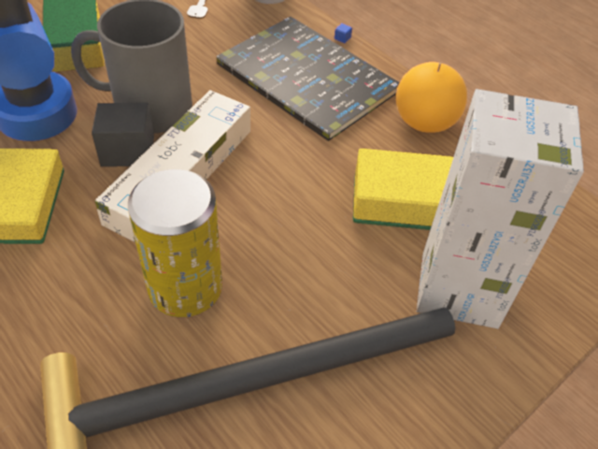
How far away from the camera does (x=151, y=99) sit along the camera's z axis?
677 millimetres

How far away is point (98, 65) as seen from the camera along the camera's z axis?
0.776 meters

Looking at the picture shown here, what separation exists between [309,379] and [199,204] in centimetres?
17.1

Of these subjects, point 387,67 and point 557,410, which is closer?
point 387,67

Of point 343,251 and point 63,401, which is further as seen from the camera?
point 343,251

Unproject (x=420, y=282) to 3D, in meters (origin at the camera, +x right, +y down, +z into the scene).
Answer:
(0.111, 0.053, 0.601)

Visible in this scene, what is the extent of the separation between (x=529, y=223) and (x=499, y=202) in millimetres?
29

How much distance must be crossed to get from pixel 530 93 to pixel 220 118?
1.372m

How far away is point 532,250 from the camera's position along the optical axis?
0.489 meters

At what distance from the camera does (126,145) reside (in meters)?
0.655

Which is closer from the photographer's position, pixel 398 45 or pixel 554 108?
pixel 554 108

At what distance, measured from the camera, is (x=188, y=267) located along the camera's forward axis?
510 millimetres

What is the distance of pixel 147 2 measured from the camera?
26.81 inches

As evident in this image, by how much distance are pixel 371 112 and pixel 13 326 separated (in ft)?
1.427

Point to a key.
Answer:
(198, 10)

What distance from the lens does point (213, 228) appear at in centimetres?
50.5

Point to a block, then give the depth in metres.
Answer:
(121,133), 0.642 metres

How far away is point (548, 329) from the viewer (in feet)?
1.894

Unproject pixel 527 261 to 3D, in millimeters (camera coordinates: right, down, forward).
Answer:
(174, 28, 500)
